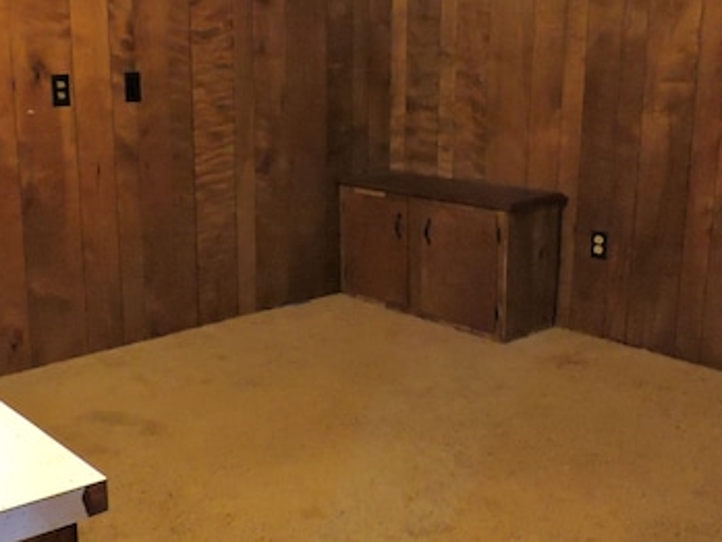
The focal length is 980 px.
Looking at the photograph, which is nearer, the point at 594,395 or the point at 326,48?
the point at 594,395

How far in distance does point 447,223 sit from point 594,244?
0.59 metres

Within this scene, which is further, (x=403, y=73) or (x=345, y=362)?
(x=403, y=73)

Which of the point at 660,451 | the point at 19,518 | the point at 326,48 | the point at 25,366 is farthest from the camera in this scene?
the point at 326,48

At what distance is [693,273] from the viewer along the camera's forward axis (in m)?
3.66

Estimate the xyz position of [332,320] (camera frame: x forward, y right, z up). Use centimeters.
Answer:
(422, -12, -21)

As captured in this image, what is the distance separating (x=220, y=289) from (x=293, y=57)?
1.04m

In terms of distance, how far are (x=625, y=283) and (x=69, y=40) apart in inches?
89.9

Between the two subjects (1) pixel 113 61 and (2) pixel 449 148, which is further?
(2) pixel 449 148

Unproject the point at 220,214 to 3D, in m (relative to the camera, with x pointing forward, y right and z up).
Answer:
(4.07, -0.58, 0.23)

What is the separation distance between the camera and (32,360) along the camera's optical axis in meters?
3.61

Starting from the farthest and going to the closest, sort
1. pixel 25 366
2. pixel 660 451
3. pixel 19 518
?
pixel 25 366
pixel 660 451
pixel 19 518

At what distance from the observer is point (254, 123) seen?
4.11 m

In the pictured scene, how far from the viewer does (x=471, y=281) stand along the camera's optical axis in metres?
4.00

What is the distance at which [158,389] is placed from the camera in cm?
340

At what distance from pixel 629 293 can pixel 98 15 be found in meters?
2.27

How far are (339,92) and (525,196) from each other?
3.25ft

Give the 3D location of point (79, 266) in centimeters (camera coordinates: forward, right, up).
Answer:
(367, -106, 2)

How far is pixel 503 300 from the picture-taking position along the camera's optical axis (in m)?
3.89

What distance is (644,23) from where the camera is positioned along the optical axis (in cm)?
366

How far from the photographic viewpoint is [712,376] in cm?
358

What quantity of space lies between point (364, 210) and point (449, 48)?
2.62 feet

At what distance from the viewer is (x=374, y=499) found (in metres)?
2.64
